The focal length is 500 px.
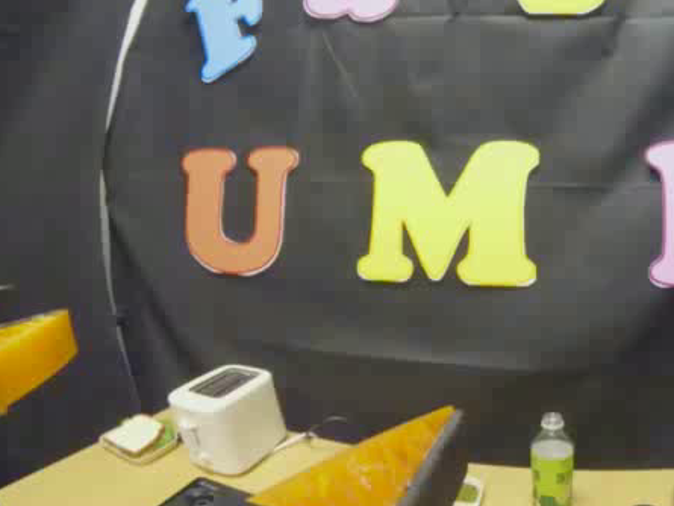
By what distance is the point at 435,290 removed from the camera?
919 millimetres

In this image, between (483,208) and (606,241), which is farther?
(483,208)

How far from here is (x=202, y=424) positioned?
0.758 metres

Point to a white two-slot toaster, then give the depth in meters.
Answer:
[226, 420], 0.783 meters

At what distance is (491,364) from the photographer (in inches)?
34.12

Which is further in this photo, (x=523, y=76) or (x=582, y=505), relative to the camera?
(x=523, y=76)

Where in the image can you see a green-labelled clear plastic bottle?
(552, 465)

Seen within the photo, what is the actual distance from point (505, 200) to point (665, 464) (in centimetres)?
69.3

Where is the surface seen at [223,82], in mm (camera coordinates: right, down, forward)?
(-304, -419, 1066)

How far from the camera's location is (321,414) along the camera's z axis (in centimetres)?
102.7

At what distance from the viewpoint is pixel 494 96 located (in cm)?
86.7

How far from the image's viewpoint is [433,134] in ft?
3.032

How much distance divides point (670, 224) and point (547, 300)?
28.1 centimetres

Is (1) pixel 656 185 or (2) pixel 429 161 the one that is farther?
(2) pixel 429 161

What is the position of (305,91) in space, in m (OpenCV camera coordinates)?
(-0.093, -0.372, 0.993)

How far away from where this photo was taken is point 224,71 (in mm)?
1062

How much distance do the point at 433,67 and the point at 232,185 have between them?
1.679 feet

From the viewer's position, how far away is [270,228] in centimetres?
102.5

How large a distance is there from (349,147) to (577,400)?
2.387ft
